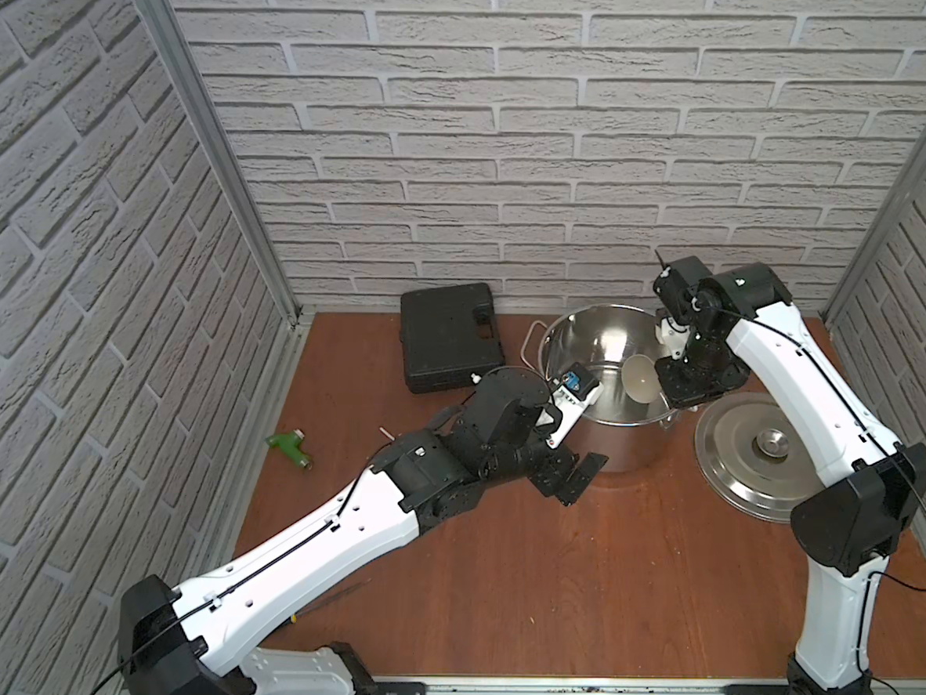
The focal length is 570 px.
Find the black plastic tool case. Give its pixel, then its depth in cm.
(438, 325), 114.9 cm
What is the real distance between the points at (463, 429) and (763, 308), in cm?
32.4
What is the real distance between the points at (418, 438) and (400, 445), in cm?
1.8
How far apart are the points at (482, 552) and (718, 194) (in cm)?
76.2
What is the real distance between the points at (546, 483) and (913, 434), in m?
0.760
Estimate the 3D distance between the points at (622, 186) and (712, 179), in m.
0.162
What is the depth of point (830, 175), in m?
1.019
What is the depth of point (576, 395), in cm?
60.6
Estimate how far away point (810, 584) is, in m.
0.620
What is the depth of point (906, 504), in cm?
51.8
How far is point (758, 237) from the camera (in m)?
1.121
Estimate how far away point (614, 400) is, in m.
1.100
